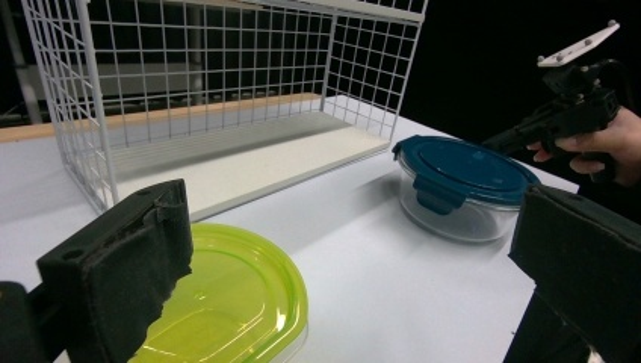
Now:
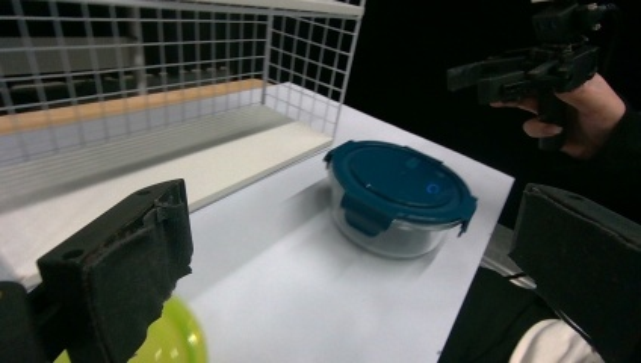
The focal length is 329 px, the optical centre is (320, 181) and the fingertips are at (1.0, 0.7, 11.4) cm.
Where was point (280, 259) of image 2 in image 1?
[352, 237]
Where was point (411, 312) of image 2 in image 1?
[484, 291]
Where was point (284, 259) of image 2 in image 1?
[356, 237]
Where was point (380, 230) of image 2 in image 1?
[452, 208]
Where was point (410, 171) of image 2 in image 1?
[477, 161]
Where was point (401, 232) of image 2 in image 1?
[472, 212]
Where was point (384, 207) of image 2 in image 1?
[456, 186]
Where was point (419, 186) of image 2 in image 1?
[487, 173]
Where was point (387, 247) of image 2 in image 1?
[456, 231]
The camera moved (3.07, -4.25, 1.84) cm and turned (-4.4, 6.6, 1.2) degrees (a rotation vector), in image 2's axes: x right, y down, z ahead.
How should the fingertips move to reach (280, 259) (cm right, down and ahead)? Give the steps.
Match in image 1: (352, 237)
Lens distortion: small
Corrected for the turn = (352, 237) rotated by (4.4, -6.6, -1.2) degrees = (315, 211)
Disparity in y = 211 - 259 = -48 px
Pixels from centre = 211 - 181 = 30 px
Depth = (focal length * move down - pixels from centre * move ahead) / disparity = (329 * (-4.25) - 30 * 1.84) / (-48) = (-1398.25 - 55.2) / (-48) = -1453.45 / (-48) = 30.3 cm
Right of the camera = (x - centre x) * depth / focal length = (280 - 320) * 30.3 / 329 = -3.7 cm
Down from the camera = (y - centre y) * depth / focal length = (259 - 181) * 30.3 / 329 = 7.2 cm
Offset = (right, down, depth) - fingertips = (-3.7, 7.2, 30.3) - (1.0, 0.7, 11.4) = (-4.7, 6.5, 18.9) cm
Between the fingers? no
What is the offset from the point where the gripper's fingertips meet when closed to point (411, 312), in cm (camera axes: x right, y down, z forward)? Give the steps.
Match in image 1: (484, 291)
Lens distortion: small
Corrected for the turn = (484, 291) rotated by (4.4, -6.6, -1.2) degrees = (438, 256)
Disparity in y = 256 - 312 = -56 px
Pixels from centre = 256 - 181 = 75 px
Depth = (focal length * move down - pixels from centre * move ahead) / disparity = (329 * (-4.25) - 75 * 1.84) / (-56) = (-1398.25 - 138) / (-56) = -1536.25 / (-56) = 27.4 cm
Right of the camera = (x - centre x) * depth / focal length = (411 - 320) * 27.4 / 329 = 7.6 cm
Down from the camera = (y - centre y) * depth / focal length = (312 - 181) * 27.4 / 329 = 10.9 cm
Offset = (right, down, depth) - fingertips = (7.6, 10.9, 27.4) - (1.0, 0.7, 11.4) = (6.6, 10.2, 16.0) cm
Between the fingers? no
